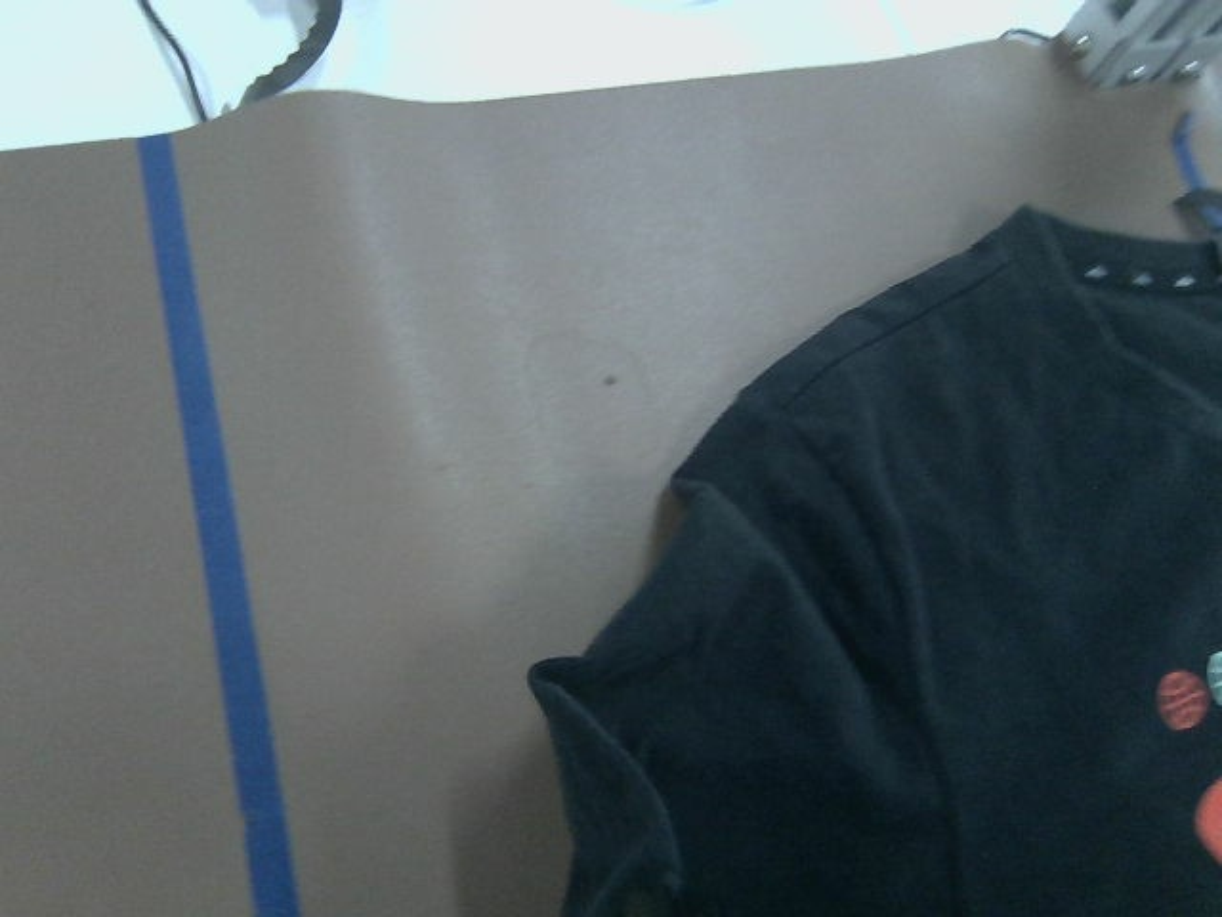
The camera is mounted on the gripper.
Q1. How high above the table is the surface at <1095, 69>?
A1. 19 mm

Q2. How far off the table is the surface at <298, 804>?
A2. 0 mm

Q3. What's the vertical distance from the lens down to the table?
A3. 255 mm

